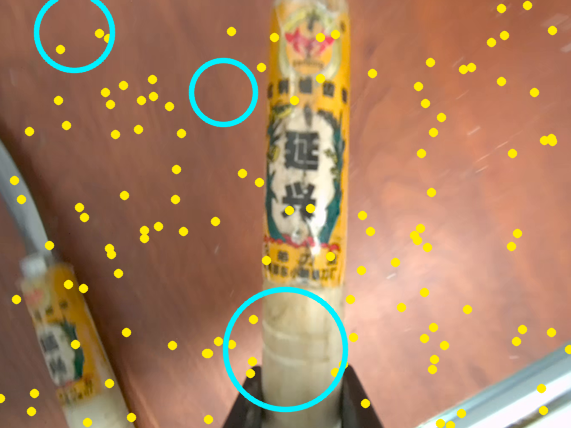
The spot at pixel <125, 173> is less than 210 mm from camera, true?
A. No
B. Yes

B.

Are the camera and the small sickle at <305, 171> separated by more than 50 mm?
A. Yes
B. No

A.

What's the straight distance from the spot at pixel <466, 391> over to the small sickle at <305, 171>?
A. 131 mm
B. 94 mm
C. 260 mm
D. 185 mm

D.

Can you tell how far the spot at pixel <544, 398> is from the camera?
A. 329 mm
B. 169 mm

B.

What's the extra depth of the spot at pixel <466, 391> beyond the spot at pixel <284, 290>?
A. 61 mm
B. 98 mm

B.

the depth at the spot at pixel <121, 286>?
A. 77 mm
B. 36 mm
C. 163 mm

C.

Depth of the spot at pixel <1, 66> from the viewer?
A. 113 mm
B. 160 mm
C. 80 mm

B.

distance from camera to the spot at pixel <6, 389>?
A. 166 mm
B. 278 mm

A.

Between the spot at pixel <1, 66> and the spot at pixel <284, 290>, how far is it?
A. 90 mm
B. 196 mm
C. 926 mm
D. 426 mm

B.

